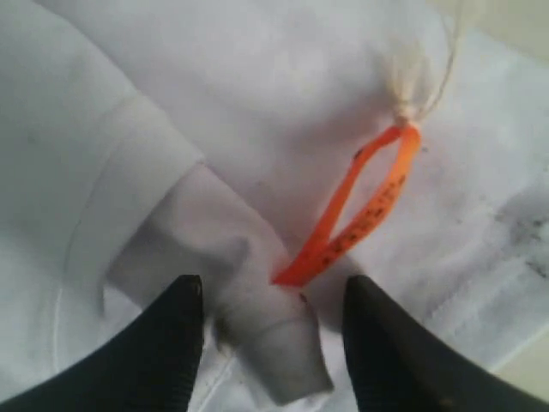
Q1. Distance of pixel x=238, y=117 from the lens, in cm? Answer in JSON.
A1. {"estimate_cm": 13.3}

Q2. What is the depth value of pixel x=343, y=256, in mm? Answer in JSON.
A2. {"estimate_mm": 126}

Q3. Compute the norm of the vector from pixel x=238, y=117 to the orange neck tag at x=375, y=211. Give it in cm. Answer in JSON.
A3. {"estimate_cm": 5.1}

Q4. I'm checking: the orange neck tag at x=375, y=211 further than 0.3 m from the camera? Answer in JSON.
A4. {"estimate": false}

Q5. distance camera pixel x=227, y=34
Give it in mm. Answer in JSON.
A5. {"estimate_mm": 133}

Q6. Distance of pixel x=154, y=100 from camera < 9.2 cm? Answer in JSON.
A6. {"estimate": false}

